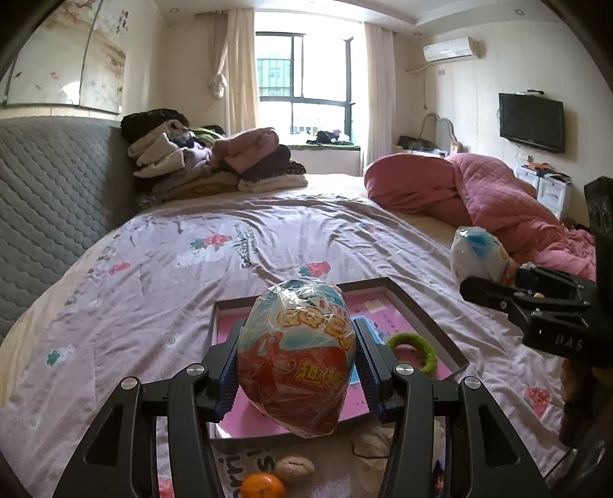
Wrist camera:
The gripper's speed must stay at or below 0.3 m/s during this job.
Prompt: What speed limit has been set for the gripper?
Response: The gripper's speed limit is 0.3 m/s.

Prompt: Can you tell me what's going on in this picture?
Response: In a bright bedroom, a black gripper holds a shiny, colourful plastic-wrapped item above a bed with a pink-lined tray on it, while another black gripper is visible at the right.

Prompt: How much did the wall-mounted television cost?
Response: The photo can't tell me what the television cost.

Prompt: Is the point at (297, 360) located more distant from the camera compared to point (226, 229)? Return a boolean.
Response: false

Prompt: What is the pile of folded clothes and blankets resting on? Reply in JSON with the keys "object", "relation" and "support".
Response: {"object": "pile of folded clothes and blankets", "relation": "on", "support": "bed"}

